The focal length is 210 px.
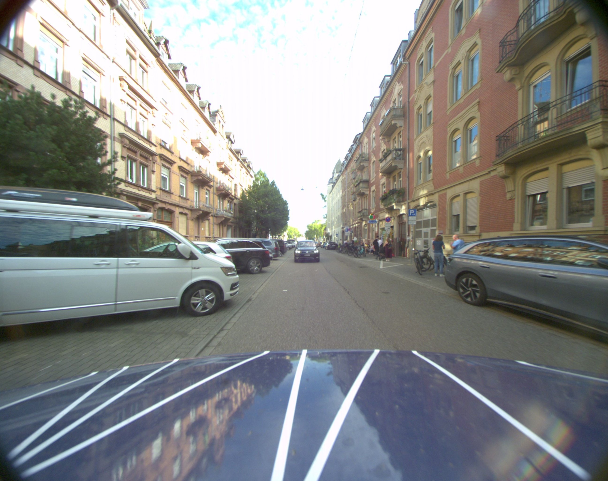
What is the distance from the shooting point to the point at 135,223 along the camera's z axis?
3.83m

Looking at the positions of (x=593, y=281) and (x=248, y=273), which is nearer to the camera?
(x=593, y=281)

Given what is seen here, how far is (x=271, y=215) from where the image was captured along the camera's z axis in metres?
33.2

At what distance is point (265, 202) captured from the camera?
110ft

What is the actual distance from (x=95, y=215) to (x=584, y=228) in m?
12.2

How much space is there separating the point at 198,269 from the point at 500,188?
1143 centimetres

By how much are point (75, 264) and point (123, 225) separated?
0.87m

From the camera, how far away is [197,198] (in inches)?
956

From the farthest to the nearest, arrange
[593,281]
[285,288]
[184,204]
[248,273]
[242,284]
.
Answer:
[184,204]
[248,273]
[242,284]
[285,288]
[593,281]

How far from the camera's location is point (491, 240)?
29.9 feet

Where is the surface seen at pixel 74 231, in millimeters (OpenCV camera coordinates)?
(-3693, -184, 3419)

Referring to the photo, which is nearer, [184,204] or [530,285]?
[530,285]

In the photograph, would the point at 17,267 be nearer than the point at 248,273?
Yes

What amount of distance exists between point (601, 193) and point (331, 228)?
56445mm

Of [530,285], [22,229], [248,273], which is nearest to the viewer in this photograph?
[22,229]

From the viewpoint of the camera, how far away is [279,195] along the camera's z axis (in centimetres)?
3797

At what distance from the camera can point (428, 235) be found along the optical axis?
1439 centimetres

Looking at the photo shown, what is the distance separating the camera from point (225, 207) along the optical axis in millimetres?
29282

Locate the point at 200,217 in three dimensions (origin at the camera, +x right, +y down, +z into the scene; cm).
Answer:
(-1194, -287, 2444)

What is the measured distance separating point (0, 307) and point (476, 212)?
14742 mm

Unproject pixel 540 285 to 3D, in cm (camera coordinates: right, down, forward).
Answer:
(377, 68, 343)

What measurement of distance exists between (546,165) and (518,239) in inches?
102

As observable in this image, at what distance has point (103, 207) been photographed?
390 centimetres
